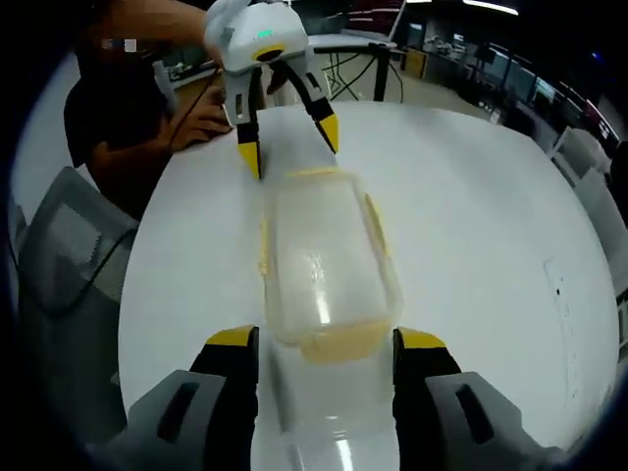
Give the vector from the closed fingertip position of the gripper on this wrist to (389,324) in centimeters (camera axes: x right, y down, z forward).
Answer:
(4.2, 1.4, 2.4)

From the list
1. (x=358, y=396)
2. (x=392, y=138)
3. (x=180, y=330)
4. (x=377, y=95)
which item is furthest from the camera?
(x=377, y=95)

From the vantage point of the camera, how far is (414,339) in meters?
0.088

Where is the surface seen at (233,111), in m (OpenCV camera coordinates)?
(-0.092, -0.131, 0.169)

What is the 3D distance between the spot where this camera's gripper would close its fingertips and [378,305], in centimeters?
4.7

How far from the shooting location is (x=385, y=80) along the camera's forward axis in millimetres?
511

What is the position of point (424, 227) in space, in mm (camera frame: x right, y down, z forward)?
(108, -12, 203)

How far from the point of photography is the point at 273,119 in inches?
13.53

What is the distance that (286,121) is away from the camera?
335 millimetres

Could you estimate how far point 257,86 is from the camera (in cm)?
16.8

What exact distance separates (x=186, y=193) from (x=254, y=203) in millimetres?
117

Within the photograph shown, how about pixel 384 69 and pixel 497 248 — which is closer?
pixel 497 248

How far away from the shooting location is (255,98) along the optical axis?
0.173 meters

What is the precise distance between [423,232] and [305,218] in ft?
0.406

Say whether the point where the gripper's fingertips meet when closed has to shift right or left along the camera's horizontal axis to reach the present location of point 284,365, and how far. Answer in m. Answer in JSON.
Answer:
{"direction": "left", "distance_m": 0.041}

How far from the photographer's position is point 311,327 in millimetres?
152

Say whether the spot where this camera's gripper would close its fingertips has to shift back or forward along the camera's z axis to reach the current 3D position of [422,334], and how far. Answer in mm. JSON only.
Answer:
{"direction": "back", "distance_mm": 38}

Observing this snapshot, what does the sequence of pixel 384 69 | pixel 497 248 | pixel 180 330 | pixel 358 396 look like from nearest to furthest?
pixel 358 396 → pixel 180 330 → pixel 497 248 → pixel 384 69

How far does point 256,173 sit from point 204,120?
0.219 metres

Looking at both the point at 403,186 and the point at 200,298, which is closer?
the point at 200,298

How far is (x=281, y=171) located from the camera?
0.827 feet

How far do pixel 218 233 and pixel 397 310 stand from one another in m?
0.192

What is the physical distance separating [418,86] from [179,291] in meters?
4.356

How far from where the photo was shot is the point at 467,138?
1.073ft

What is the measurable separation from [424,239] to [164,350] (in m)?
0.283

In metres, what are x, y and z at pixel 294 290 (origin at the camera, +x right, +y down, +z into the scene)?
(-0.024, 0.044, 0.169)

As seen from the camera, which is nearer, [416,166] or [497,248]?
[497,248]
